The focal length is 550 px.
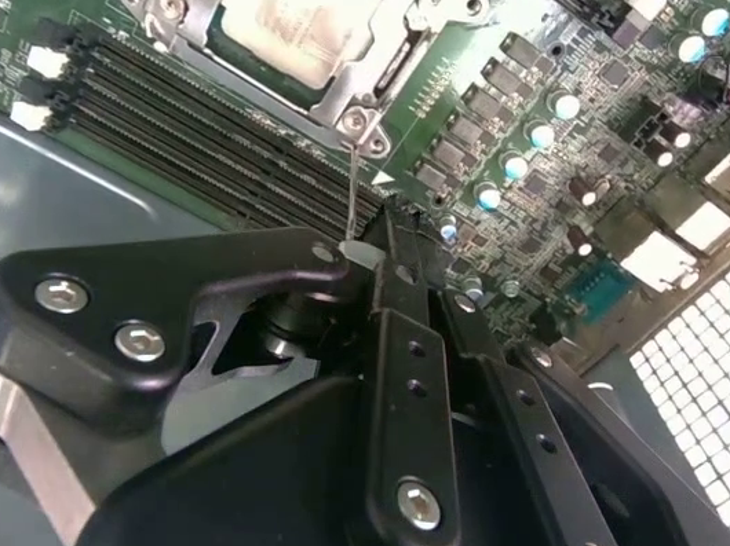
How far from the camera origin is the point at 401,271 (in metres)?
0.122

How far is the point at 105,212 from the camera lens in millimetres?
196

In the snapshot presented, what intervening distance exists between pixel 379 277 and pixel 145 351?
5.7 cm

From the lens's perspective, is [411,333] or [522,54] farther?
[522,54]

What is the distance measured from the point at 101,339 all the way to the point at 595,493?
0.084 metres

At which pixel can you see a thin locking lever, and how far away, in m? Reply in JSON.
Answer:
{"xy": [353, 189], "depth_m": 0.203}

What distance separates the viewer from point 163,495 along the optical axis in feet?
0.188

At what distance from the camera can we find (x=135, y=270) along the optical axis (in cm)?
8.0

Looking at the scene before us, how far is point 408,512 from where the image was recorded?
6.1 cm

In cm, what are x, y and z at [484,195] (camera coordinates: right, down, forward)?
(4.4, -2.8, 20.0)

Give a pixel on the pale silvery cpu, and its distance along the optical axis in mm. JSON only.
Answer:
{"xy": [298, 2], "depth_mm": 166}

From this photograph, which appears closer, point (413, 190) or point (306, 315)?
point (306, 315)

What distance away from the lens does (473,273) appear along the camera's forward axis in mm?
228

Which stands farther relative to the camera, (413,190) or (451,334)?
(413,190)

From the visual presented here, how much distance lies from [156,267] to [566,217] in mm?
173

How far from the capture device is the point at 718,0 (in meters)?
0.172

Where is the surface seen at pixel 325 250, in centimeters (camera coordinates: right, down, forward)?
(-0.8, -0.5, 11.2)

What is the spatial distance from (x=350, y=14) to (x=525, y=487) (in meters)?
0.147

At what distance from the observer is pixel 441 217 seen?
215 mm
